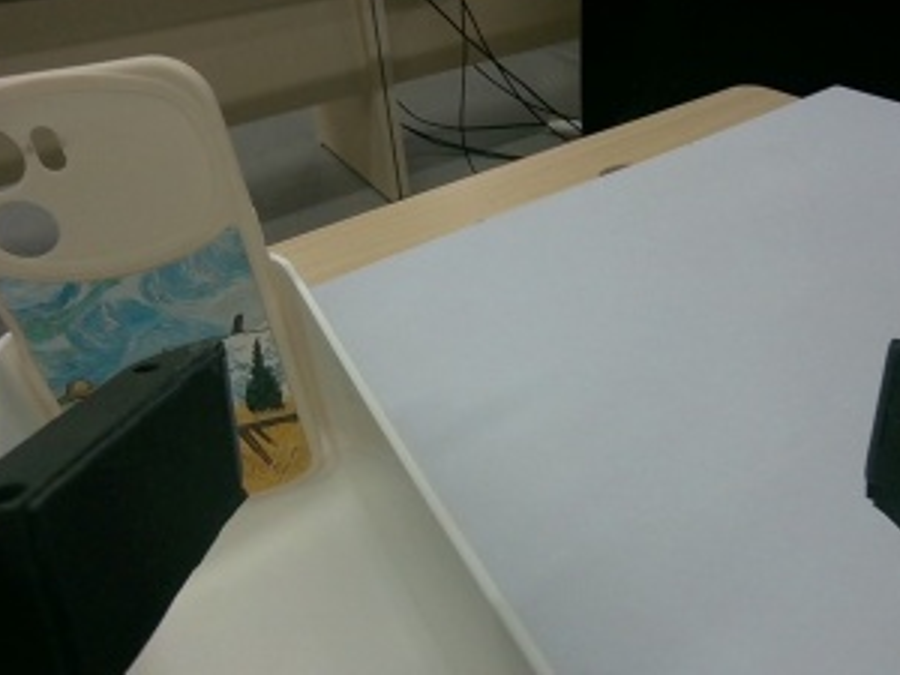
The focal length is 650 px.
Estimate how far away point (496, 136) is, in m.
2.127
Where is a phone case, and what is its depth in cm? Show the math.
Pixel: (82, 154)
Opposite edges: (7, 321), (259, 233)
Span in the image = √((259 - 7)² + (321 - 233)²) = 267 px
True span ≈ 8.0 cm
Depth = focal length × true span / span in the image = 650 × 8.0 / 267 = 19.5 cm
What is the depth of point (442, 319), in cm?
36.1
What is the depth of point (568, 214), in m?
0.445
